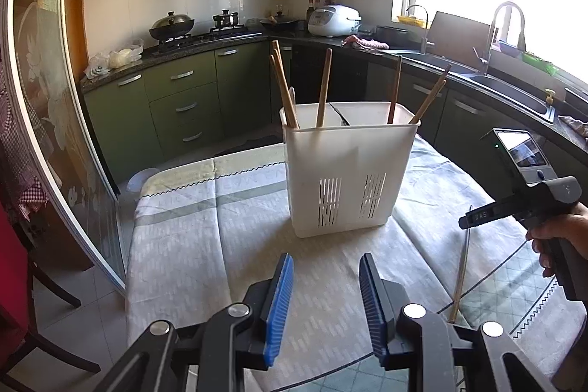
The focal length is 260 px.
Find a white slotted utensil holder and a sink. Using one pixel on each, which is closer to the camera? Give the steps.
White slotted utensil holder: at (349, 170), depth ≈ 27.8 cm
Sink: at (511, 92), depth ≈ 95.0 cm
Comparison: 27.8 < 95.0
Closer to the camera: white slotted utensil holder
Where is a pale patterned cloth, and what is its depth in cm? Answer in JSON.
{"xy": [191, 242], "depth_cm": 32.2}
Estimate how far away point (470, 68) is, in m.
1.088
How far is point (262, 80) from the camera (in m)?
1.707
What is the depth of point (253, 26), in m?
1.766
